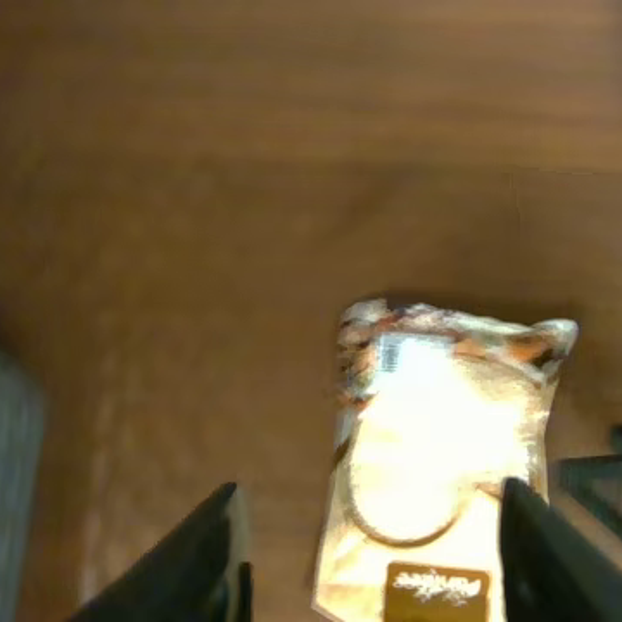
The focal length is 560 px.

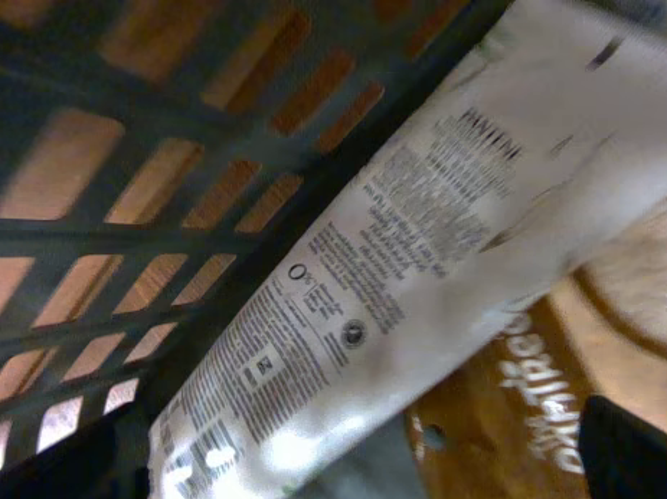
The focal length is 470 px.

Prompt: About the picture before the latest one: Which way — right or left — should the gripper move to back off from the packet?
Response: left

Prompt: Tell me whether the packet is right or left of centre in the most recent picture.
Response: right

